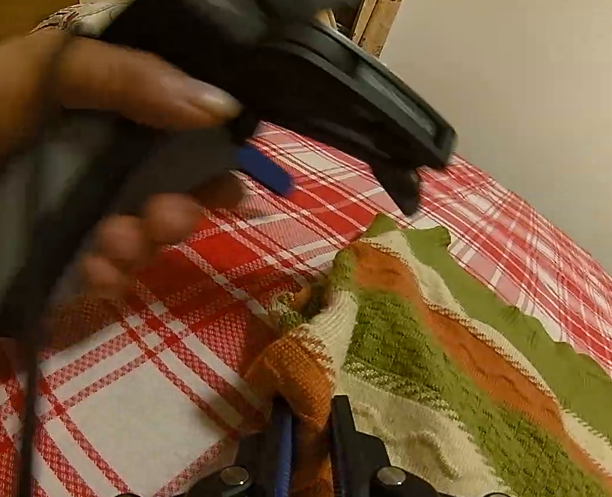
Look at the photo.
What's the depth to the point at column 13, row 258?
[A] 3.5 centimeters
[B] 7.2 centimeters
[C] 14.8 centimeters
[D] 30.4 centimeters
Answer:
[B]
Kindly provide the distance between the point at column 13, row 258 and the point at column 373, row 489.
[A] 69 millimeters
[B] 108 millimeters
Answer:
[B]
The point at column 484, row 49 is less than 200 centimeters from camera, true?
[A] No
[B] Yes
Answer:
[B]
